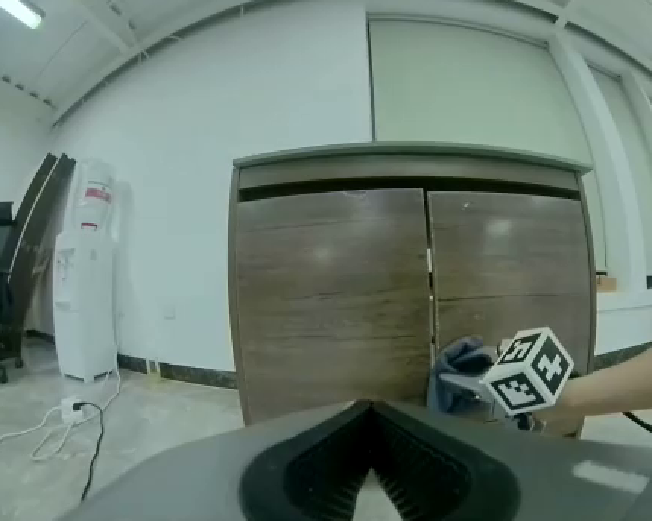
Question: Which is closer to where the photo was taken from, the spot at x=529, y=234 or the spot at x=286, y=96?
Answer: spot at x=529, y=234

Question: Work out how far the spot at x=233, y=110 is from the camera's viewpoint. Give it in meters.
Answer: 1.174

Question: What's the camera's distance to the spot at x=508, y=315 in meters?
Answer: 0.328

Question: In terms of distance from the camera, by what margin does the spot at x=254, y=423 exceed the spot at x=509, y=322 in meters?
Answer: 0.076

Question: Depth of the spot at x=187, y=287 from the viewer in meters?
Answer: 1.087

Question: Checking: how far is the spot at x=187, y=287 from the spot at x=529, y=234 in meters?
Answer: 1.328

